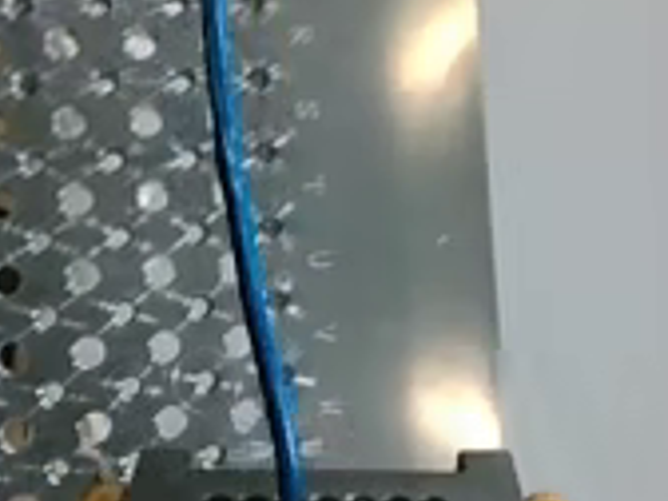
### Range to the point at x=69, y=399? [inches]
12.1

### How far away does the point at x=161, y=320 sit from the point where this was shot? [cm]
31.3

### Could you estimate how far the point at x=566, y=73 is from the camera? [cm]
34.4

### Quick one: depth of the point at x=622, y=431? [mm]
342

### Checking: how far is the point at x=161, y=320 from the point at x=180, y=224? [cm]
2.6

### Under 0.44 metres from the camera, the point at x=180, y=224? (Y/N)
Y

